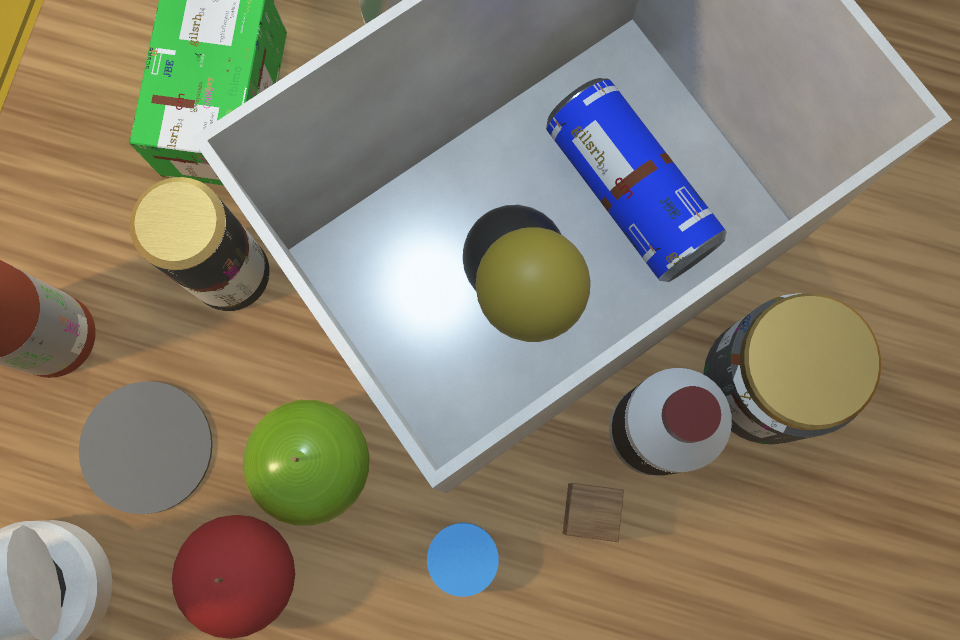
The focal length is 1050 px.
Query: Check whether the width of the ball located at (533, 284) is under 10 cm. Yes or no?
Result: yes
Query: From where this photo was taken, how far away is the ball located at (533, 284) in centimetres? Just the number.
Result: 58.1
